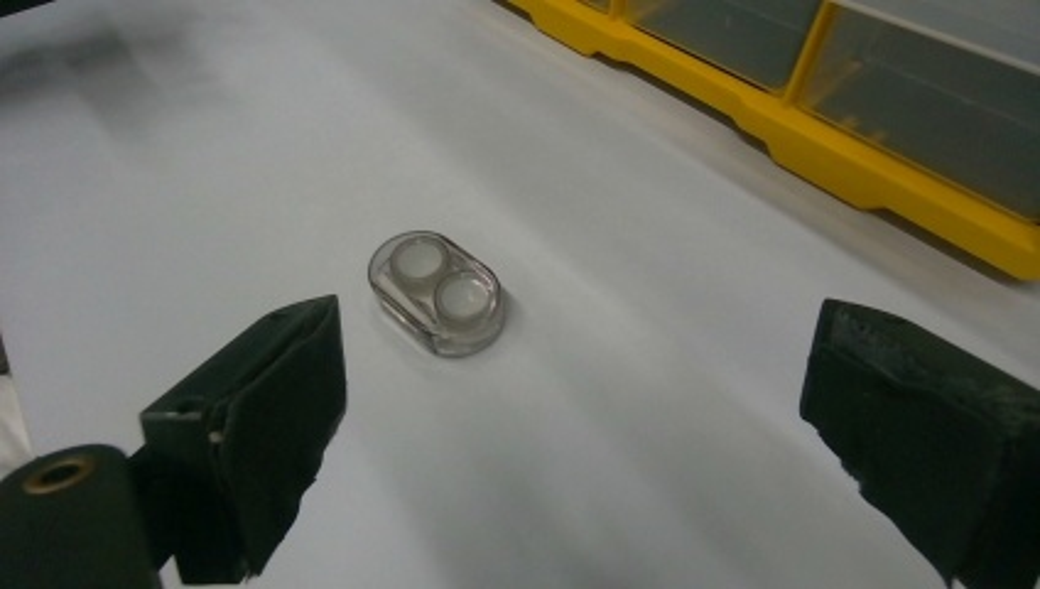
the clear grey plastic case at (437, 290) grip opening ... 40 mm
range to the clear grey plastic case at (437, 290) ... 219 mm
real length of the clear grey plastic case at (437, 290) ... 64 mm
